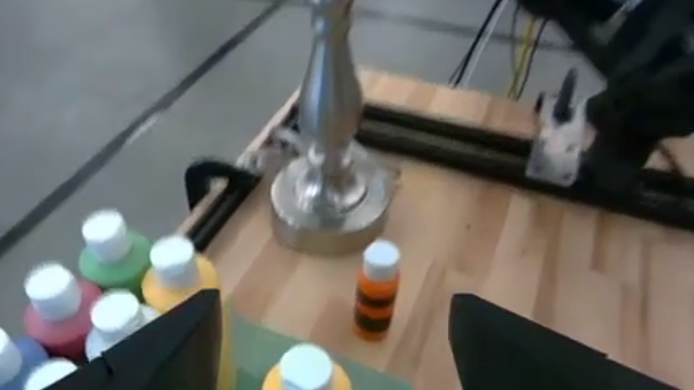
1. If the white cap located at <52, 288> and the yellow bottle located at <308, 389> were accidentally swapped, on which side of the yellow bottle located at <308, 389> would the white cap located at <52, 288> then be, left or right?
right
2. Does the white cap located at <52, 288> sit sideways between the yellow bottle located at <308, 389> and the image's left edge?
yes
